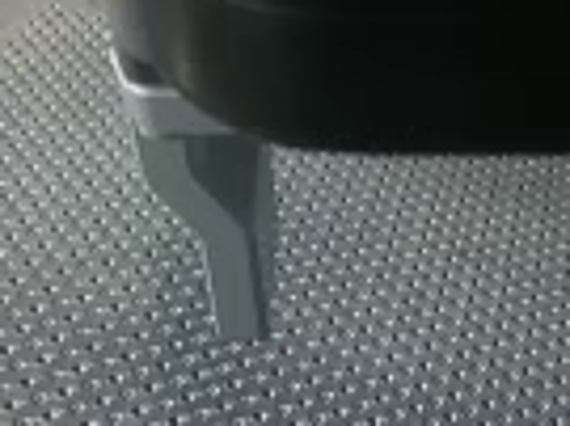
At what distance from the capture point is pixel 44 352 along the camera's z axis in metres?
0.708

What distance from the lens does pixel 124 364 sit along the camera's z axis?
2.322ft

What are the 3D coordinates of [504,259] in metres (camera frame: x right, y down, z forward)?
(0.148, 0.031, 0.854)

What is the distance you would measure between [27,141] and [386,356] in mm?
304

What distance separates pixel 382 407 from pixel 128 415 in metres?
0.139

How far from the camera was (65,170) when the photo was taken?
0.864 meters

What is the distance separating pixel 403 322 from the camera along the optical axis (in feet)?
2.546

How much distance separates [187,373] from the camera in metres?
0.710

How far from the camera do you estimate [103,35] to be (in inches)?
41.00

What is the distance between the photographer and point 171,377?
70.4 cm

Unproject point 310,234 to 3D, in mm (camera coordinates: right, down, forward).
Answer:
(17, 14, 845)

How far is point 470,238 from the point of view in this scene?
872mm

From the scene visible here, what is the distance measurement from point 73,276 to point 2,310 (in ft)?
0.172

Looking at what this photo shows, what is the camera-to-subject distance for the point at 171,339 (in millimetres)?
732

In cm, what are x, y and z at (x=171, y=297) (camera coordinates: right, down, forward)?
(-6.7, 5.0, 76.5)
